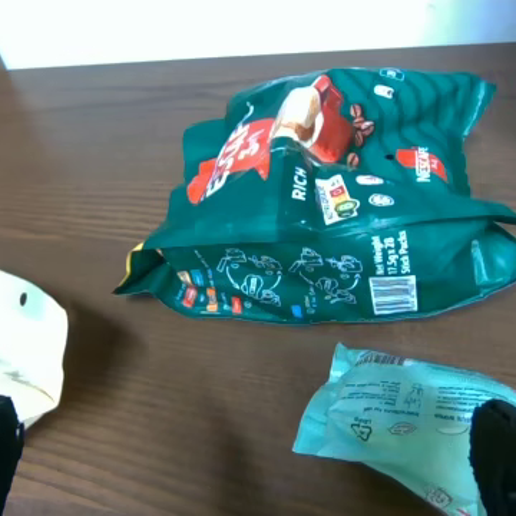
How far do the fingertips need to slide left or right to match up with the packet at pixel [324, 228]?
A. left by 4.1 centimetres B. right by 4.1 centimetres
B.

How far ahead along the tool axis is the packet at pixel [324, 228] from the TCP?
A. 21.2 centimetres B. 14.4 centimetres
B.

